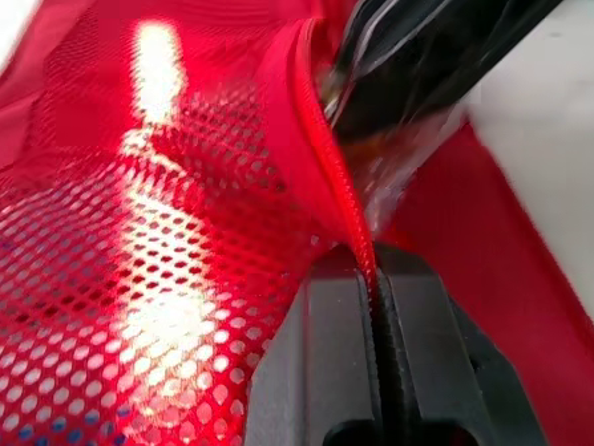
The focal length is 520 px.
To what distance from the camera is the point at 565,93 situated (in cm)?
16.4

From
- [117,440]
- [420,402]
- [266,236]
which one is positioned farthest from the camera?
[266,236]

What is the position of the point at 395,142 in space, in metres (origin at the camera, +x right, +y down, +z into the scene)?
(0.025, -0.020, 0.130)

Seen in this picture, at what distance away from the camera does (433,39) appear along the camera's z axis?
10.6 centimetres

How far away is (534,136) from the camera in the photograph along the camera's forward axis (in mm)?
152

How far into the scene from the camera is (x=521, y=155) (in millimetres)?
148

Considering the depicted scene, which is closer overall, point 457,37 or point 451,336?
point 451,336

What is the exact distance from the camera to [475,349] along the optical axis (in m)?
0.064

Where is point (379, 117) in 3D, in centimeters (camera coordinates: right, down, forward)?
(2.0, -2.6, 12.4)

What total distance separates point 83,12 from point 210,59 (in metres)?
0.091

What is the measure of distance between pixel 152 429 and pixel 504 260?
8.9 cm

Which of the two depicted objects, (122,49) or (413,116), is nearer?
(413,116)

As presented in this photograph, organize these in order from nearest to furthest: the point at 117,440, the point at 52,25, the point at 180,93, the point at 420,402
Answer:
the point at 420,402 < the point at 117,440 < the point at 180,93 < the point at 52,25

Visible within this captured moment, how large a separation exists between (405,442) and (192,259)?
7.3 cm

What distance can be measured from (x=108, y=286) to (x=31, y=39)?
6.97 inches

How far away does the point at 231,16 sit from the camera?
21.3 cm

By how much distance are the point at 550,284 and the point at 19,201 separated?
0.479 feet

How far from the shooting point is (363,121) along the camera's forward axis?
126 mm

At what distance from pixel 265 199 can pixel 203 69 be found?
8.5 cm

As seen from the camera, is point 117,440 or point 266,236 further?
point 266,236

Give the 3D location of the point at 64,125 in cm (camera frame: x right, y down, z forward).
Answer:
(-8.1, -3.4, 18.1)

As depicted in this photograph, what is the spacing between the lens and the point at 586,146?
14.7cm

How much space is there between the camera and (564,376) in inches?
4.18
